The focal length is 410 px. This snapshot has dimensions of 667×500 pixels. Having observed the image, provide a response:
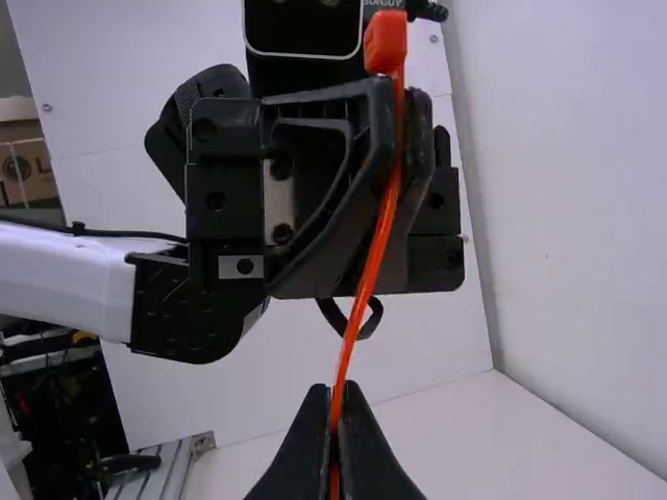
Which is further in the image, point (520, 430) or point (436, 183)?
point (520, 430)

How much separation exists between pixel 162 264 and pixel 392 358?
2.313 feet

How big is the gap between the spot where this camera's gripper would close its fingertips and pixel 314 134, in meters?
0.076

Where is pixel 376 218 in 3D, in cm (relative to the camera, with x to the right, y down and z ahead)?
(0.9, -0.8, 9.2)

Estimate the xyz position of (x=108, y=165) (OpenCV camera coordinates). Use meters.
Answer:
(-0.406, -0.161, 0.729)

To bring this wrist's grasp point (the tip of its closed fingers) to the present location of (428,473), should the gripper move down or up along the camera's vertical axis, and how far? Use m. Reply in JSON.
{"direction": "down", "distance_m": 0.301}

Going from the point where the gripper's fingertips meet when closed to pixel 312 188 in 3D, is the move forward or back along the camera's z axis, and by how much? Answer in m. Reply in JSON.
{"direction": "forward", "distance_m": 0.030}

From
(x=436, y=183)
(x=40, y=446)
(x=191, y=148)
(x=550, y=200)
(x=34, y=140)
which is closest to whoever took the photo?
(x=191, y=148)

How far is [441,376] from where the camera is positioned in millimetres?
886

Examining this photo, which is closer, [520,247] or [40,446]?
[520,247]

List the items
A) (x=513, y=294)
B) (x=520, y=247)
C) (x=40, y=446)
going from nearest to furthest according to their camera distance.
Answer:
(x=520, y=247) → (x=513, y=294) → (x=40, y=446)

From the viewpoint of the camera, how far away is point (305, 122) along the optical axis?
111 millimetres

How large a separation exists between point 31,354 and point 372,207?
1861mm

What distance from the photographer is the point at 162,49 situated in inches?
28.62

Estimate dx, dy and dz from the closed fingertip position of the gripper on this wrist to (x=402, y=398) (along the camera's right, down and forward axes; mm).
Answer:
(143, 269, 768)

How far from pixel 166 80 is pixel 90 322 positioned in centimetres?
63.1

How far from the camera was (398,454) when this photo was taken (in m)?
0.682

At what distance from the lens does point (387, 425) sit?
776 mm

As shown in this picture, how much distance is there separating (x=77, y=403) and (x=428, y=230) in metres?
1.874

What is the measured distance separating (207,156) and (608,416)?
2.452 ft

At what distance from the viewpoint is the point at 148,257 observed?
0.231 meters

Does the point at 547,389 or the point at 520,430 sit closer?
the point at 520,430

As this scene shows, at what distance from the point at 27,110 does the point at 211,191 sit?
300.1cm

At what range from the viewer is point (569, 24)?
563 millimetres

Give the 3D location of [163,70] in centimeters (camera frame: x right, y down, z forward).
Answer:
(-30.9, -33.3, 73.0)

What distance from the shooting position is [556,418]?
70.1cm

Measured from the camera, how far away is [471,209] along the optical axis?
88.2 centimetres
